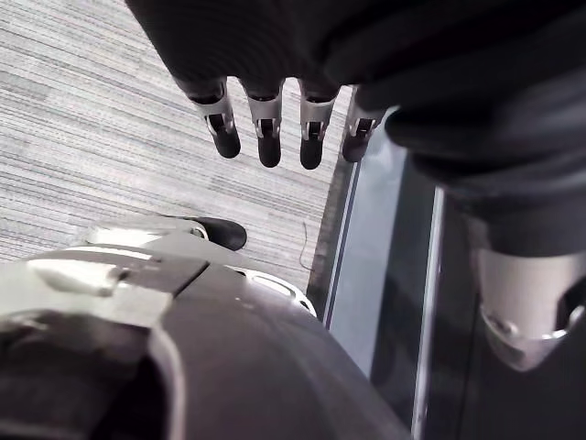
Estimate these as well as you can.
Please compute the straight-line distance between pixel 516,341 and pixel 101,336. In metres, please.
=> approx. 0.129 m
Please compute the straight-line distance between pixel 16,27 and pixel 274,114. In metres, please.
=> approx. 0.677 m
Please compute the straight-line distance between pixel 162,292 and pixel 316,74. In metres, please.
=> approx. 0.094 m
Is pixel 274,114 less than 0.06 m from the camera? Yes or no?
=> no
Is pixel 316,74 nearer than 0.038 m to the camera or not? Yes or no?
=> no
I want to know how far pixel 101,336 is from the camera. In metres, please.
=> approx. 0.085 m
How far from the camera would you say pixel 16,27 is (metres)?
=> approx. 0.478 m
